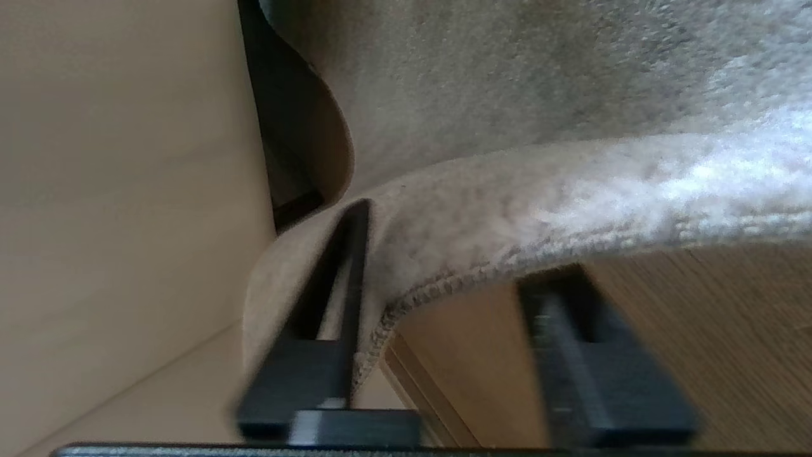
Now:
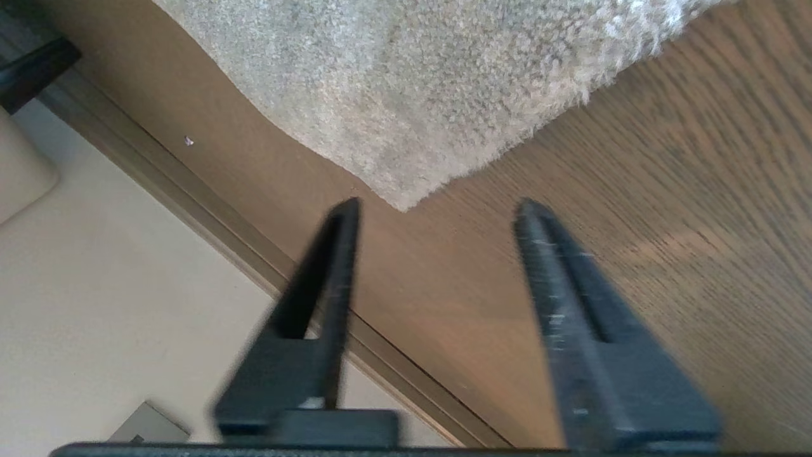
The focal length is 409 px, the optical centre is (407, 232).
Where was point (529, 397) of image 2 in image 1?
out of view
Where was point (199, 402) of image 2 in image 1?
out of view
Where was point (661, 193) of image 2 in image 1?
out of view
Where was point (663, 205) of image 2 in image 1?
out of view
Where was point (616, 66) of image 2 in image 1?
out of view
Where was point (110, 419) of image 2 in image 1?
out of view
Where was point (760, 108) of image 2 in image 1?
out of view
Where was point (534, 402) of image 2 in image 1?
out of view
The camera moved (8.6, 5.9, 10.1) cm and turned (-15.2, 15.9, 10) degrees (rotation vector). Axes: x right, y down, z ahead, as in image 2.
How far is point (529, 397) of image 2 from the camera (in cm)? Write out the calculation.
Match in image 1: out of view, so can't triangulate
Depth by eye ≈ 57.0 cm
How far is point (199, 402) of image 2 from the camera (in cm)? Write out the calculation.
Match in image 1: out of view, so can't triangulate
Depth by eye ≈ 63.2 cm
